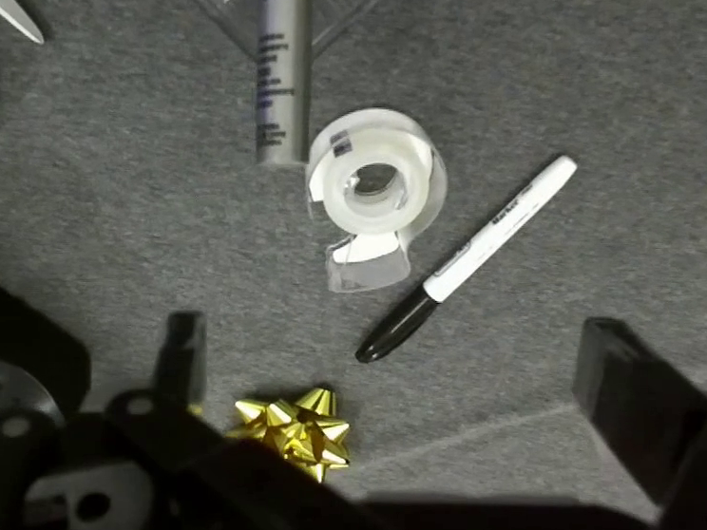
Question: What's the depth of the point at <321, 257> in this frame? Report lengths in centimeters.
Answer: 33

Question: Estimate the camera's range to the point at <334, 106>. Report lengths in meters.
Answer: 0.29

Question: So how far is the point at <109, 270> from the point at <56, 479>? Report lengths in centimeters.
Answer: 23

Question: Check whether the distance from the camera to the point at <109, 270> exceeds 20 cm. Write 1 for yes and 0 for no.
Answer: 1

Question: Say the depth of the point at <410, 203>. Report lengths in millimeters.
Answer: 296

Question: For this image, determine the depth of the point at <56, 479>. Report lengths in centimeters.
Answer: 10

